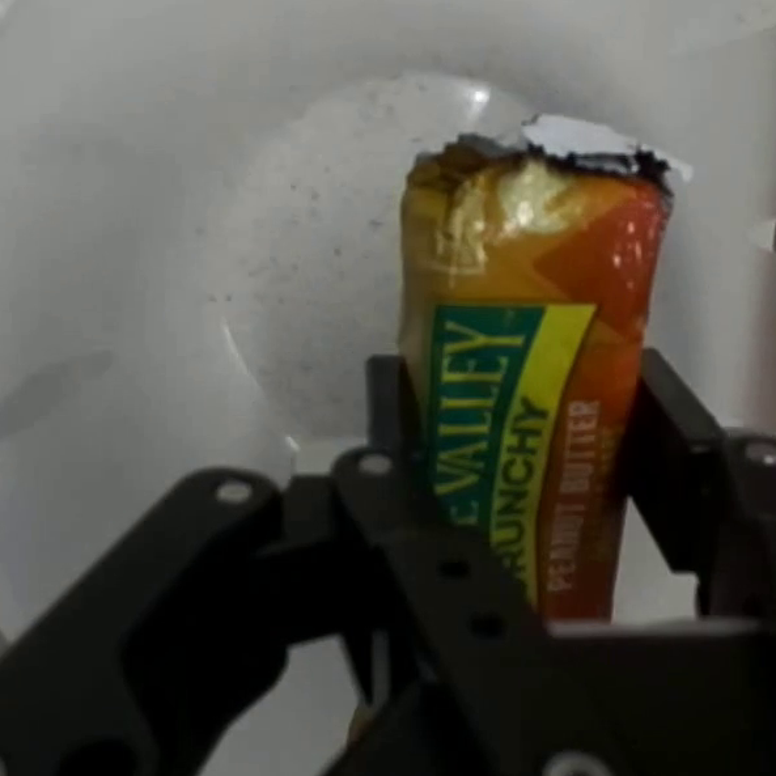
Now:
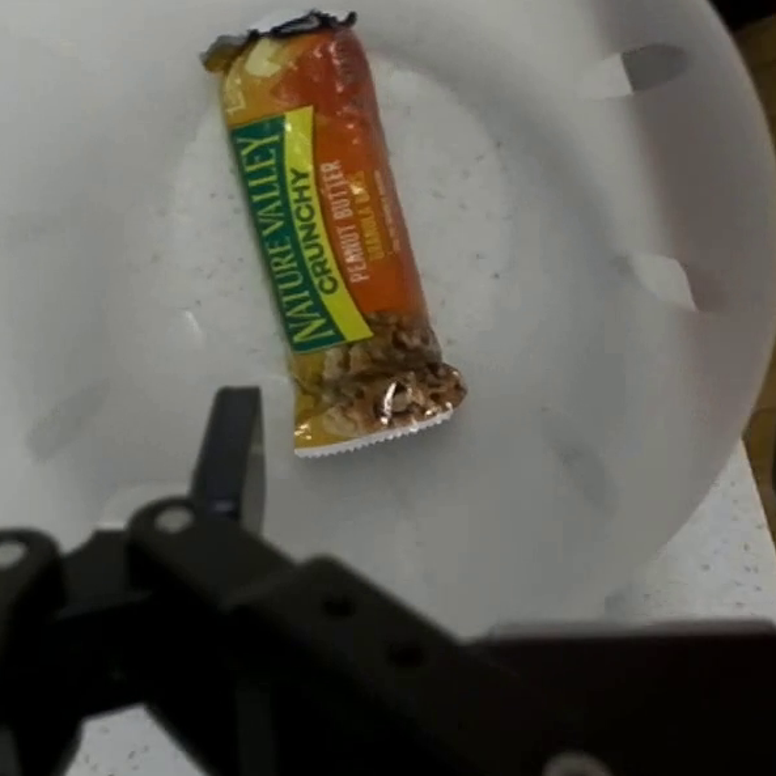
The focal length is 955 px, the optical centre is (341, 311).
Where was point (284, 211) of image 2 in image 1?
moved
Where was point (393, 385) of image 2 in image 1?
moved
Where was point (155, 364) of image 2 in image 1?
[152, 351]
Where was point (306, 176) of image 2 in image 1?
moved
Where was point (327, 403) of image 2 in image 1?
moved
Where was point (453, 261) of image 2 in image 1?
hidden
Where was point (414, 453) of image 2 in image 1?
hidden
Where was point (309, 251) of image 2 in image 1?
moved
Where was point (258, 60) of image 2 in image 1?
moved
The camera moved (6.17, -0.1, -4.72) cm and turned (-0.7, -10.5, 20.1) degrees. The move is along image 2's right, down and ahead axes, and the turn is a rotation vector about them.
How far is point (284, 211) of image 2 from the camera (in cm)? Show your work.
Same point in image 1: it moved, so can't triangulate
Depth by eye: about 26.2 cm
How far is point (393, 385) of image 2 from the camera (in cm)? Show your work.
Same point in image 1: it moved, so can't triangulate
Depth by eye: about 26.8 cm
